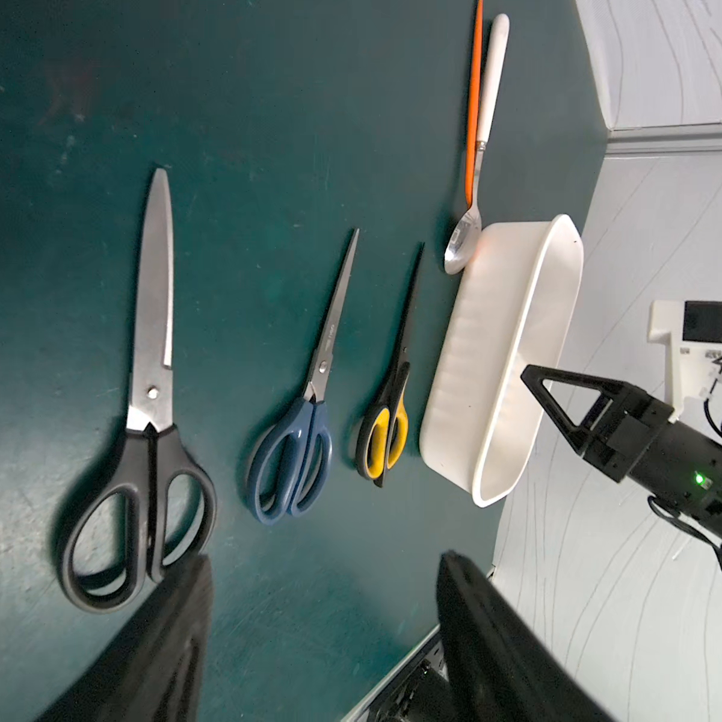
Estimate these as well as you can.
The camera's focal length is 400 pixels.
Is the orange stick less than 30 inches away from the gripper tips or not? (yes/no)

Yes.

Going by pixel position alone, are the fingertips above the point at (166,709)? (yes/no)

Yes.

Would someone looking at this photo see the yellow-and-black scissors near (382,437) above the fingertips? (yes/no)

Yes.

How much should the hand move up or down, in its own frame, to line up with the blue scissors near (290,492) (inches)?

Down 3.4 inches.

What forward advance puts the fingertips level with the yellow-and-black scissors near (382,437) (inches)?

7.1 inches.

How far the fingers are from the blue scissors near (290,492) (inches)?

5.6 inches.

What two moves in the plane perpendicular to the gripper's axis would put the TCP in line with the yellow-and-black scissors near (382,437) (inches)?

Right 1.6 inches and down 4.0 inches.

